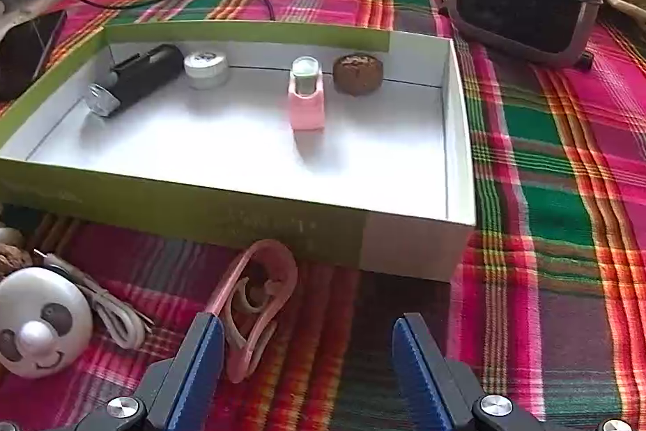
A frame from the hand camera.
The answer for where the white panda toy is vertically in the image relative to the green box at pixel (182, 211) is down.
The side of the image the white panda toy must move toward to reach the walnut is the right.
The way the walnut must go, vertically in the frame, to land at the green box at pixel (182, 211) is down.
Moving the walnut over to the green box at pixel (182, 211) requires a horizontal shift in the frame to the left.
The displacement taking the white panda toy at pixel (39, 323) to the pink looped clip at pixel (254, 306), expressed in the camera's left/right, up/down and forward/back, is 7.9 cm right, 0.7 cm up and 1.7 cm forward.
